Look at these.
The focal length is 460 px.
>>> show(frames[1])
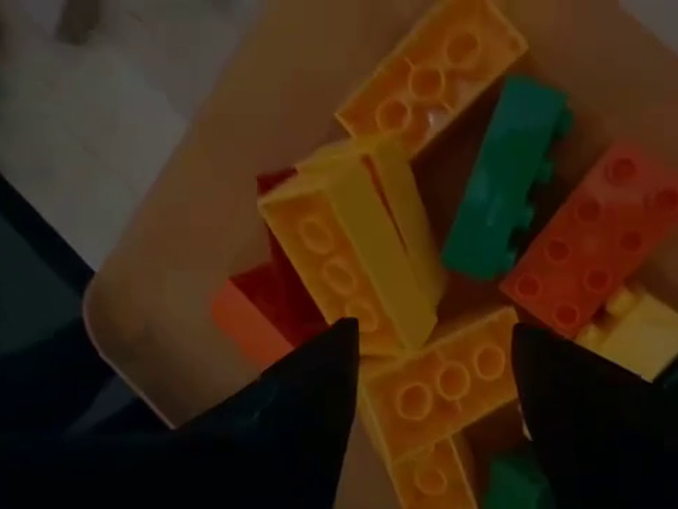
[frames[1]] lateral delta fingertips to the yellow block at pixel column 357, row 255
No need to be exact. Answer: 22 millimeters to the left
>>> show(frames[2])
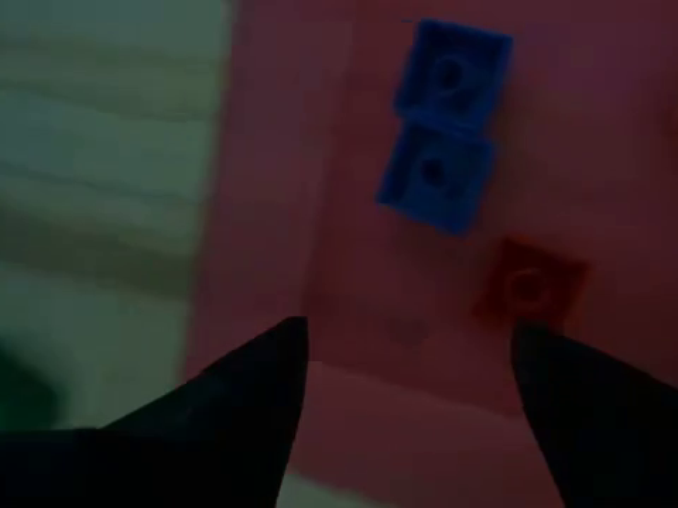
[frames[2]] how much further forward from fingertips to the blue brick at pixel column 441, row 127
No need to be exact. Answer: 66 millimeters
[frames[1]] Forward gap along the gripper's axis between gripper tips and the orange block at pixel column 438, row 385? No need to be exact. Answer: 38 millimeters
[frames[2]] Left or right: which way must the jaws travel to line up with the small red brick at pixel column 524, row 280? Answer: right
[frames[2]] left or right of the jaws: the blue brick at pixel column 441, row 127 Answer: right
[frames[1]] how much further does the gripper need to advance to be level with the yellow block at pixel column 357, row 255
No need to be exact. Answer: 36 millimeters
